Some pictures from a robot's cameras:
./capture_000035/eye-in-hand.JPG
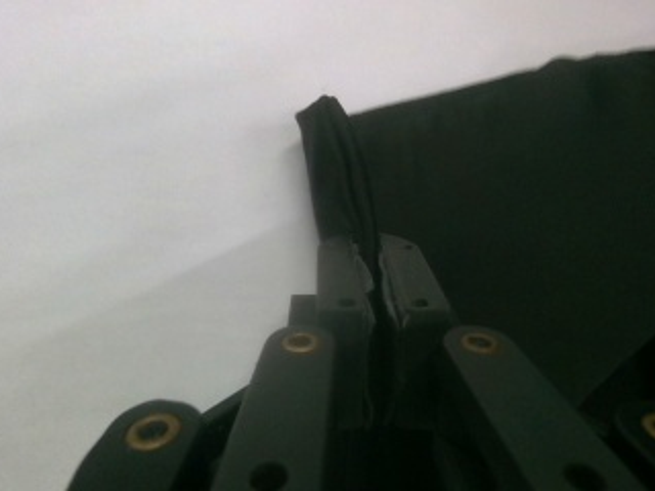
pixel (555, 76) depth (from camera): 190 mm
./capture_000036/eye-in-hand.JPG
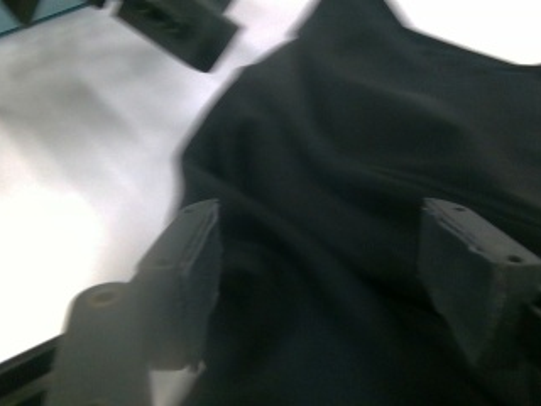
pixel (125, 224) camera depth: 162 mm
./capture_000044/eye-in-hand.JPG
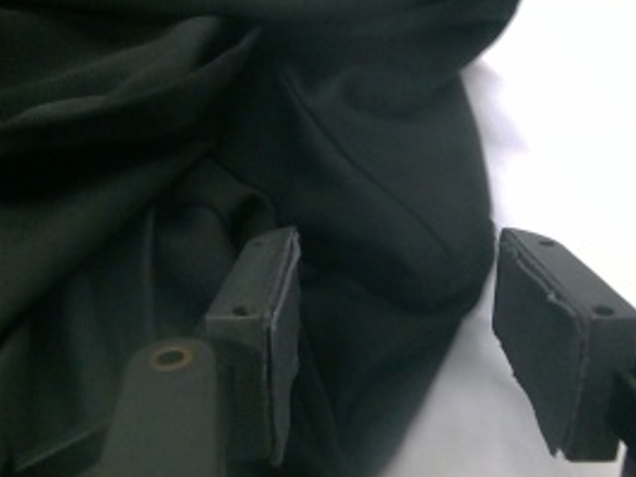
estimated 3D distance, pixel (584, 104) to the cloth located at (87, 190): 161 mm
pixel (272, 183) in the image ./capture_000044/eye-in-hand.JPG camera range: 164 mm
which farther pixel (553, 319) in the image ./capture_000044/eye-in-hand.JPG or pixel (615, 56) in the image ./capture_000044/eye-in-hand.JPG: pixel (615, 56) in the image ./capture_000044/eye-in-hand.JPG
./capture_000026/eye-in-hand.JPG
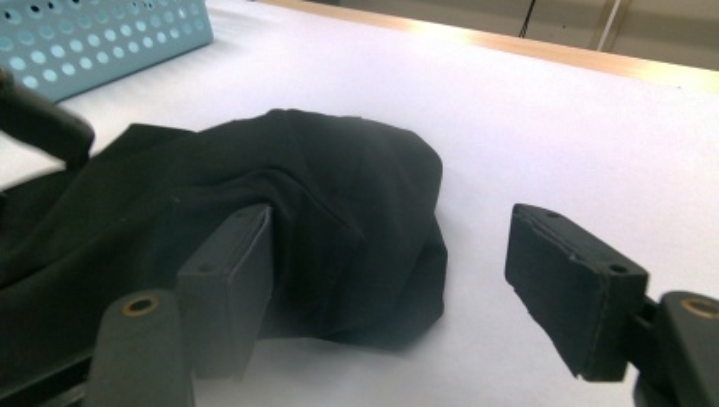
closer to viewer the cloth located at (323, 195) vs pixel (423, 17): the cloth located at (323, 195)
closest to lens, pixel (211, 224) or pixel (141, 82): pixel (211, 224)
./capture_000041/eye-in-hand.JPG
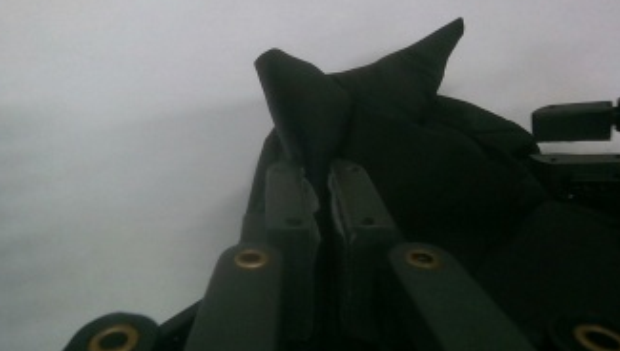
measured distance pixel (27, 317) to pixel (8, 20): 182 mm
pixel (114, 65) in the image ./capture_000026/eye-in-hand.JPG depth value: 347 mm
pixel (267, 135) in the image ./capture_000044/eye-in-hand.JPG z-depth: 171 mm
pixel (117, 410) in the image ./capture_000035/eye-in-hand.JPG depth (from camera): 97 mm
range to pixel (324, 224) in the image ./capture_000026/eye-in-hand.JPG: 121 mm
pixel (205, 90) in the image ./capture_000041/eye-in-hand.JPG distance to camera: 240 mm
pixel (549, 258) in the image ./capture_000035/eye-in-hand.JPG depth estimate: 149 mm
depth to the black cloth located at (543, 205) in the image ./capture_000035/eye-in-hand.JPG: 161 mm
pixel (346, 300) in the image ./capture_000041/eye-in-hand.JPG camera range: 84 mm
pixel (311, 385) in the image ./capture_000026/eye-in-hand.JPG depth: 142 mm
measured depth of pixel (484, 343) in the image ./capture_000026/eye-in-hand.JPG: 149 mm
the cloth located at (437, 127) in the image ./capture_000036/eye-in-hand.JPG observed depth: 163 mm
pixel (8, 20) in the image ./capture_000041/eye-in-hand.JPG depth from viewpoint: 229 mm
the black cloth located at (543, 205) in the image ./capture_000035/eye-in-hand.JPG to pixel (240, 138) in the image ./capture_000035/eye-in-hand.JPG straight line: 109 mm
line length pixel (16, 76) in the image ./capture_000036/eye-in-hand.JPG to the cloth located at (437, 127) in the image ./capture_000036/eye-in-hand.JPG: 237 mm
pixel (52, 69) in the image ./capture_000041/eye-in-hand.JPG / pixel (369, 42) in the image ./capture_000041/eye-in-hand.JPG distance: 211 mm
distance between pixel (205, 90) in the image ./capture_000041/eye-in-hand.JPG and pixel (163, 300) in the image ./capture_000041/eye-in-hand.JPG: 124 mm
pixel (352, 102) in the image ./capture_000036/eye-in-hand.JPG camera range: 182 mm
